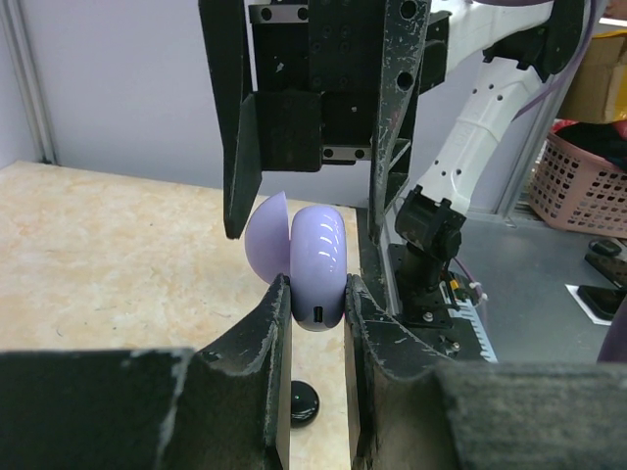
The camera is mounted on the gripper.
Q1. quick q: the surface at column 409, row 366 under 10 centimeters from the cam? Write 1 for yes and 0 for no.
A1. 1

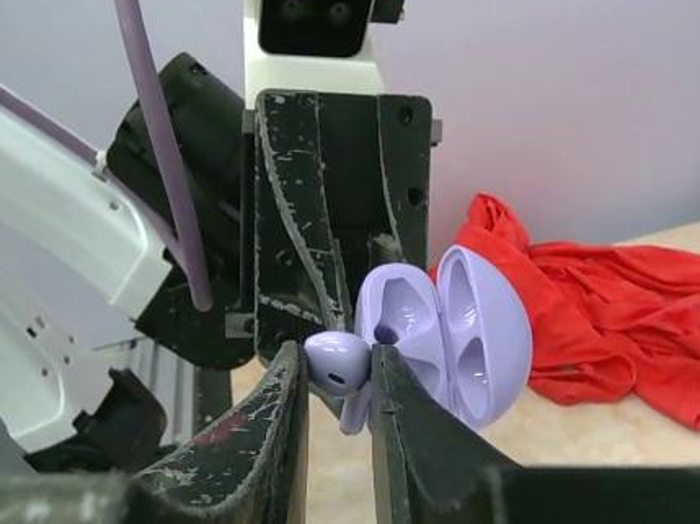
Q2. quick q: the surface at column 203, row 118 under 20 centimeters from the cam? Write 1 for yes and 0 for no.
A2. 0

